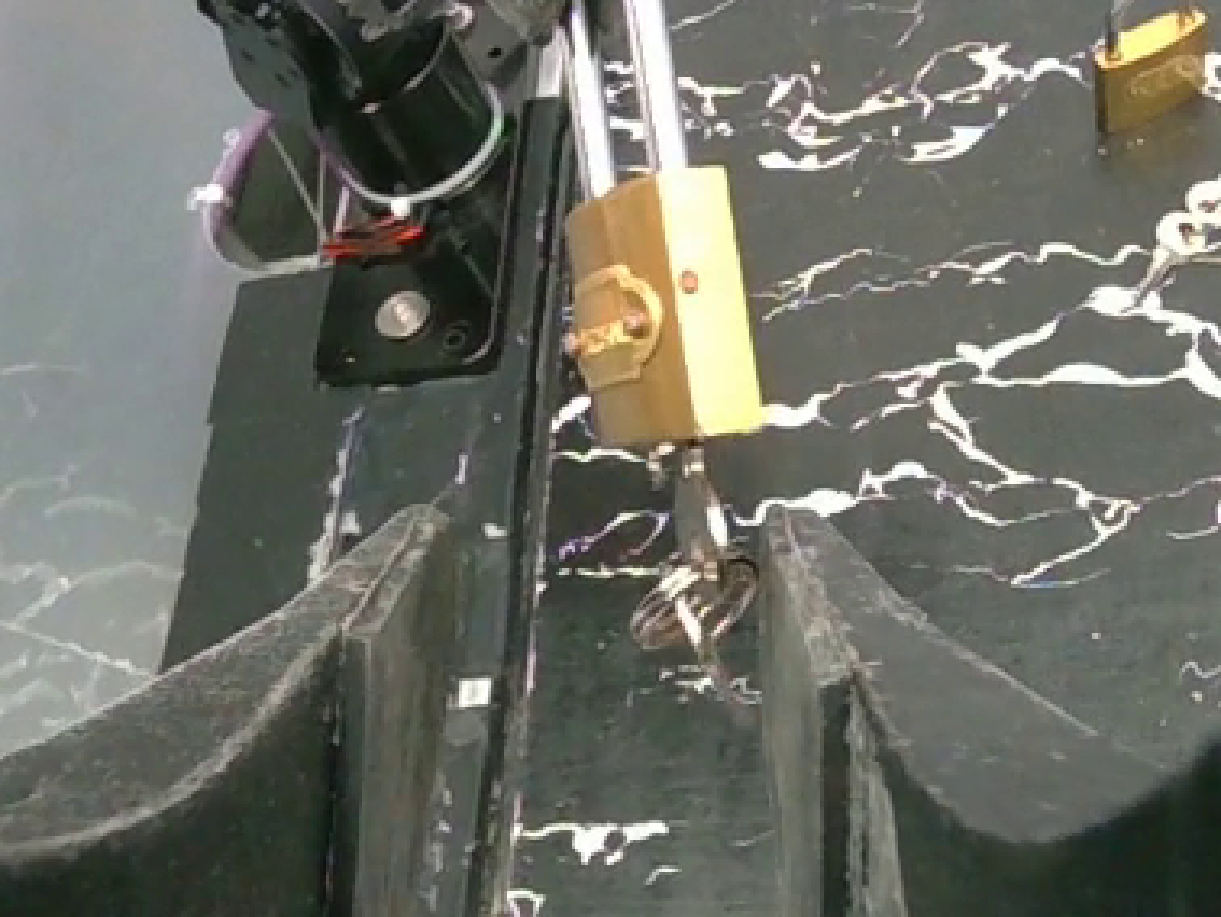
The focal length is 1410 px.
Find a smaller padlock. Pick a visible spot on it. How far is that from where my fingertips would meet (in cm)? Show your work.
Where the fingertips would meet: pixel (600, 536), depth ≈ 14.9 cm
Smaller padlock: pixel (1151, 56), depth ≈ 44.0 cm
Forward = object depth - fingertip depth = 44.0 - 14.9 = 29.1 cm
Right of the fingertips ≈ 15.8 cm
Down from the fingertips ≈ -11.6 cm
Distance = sqrt(forward^2 + right^2 + down^2) = sqrt(29.1^2 + 15.8^2 + (-11.6)^2) = 35.1 cm
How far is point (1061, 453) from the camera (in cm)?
40.7
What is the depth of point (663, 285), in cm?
13.5
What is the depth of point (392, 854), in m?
0.11
